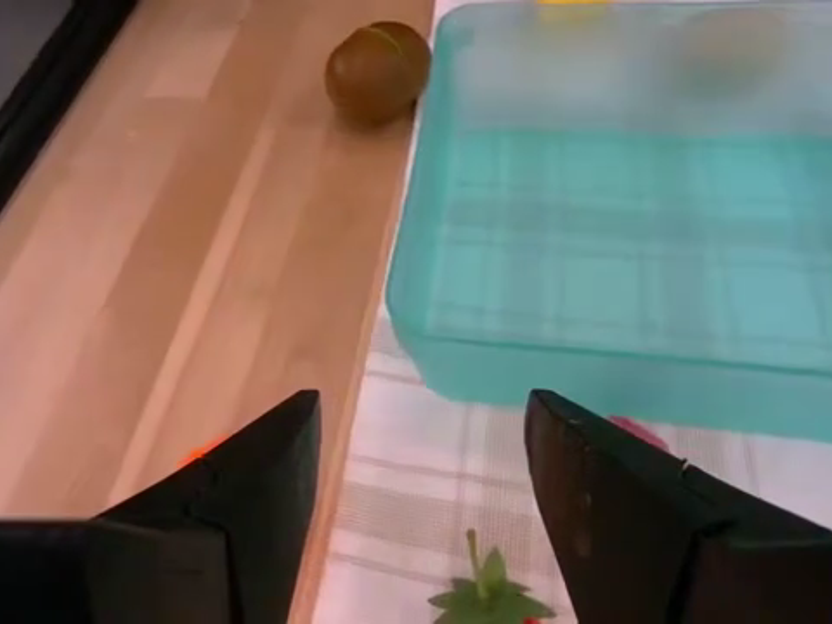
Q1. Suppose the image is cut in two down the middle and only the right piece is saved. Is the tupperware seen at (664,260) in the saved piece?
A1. yes

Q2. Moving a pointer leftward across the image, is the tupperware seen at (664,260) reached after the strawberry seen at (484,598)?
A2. no

